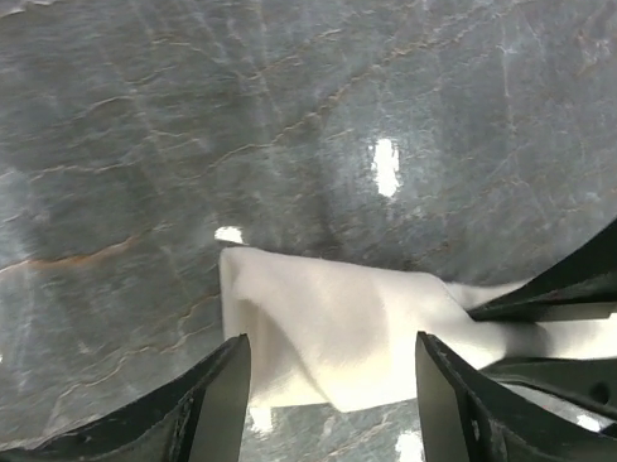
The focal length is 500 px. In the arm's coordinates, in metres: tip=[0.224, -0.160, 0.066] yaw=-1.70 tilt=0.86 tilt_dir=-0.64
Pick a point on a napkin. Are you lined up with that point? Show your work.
Napkin: at (319, 328)
Where the gripper would land if lowered vertically: (294, 329)
Offset right in the image ~ 0.009 m
Offset up in the image ~ -0.002 m
Image right, in the arm's axes = (cos(yaw), sin(yaw)) = (cos(-1.70), sin(-1.70)) = (-0.129, -0.992)
Image up, in the arm's axes = (-sin(yaw), cos(yaw)) = (0.992, -0.129)
Move = offset right * image right + offset up * image up = 0.009 * (-0.129, -0.992) + (-0.002) * (0.992, -0.129) = (-0.003, -0.009) m
Target = tip + move = (0.224, -0.160) + (-0.003, -0.009) = (0.221, -0.169) m
Distance to move = sqrt((-0.003)**2 + (-0.009)**2) = 0.009 m
Lined up (within 0.02 m)? 0.009 < 0.02, so yes
